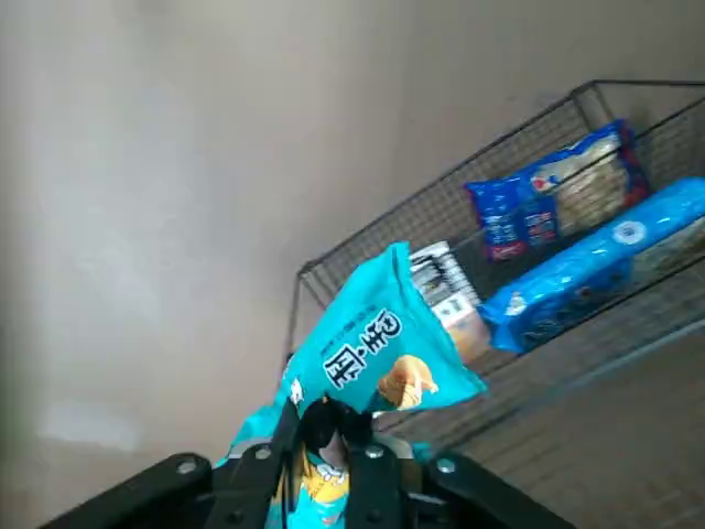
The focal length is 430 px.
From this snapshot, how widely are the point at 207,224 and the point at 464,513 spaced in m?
0.559

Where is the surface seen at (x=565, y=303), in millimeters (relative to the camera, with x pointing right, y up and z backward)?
(180, -32, -362)

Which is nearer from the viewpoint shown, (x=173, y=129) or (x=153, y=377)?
(x=173, y=129)

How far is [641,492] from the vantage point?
571 mm

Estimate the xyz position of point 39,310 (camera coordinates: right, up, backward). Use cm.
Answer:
(-48.0, -6.7, -64.5)

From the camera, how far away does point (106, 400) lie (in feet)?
2.197

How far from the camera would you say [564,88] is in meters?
0.510

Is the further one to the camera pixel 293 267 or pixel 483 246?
pixel 293 267

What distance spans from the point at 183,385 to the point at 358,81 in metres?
0.506

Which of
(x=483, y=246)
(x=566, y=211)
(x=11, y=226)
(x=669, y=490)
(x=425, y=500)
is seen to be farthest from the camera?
(x=11, y=226)

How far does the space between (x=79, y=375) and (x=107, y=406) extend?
2.54 inches

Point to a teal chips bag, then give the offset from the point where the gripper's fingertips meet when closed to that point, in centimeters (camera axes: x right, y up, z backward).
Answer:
(376, 354), offset (1.5, 2.7, 2.2)

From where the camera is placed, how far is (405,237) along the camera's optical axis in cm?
56.4

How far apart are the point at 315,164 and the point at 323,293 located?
17.4 cm

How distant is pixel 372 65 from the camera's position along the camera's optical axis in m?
0.525

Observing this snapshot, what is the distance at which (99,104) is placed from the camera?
570mm

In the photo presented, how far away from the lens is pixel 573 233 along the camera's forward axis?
0.496 meters

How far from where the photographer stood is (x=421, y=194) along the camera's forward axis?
552 millimetres
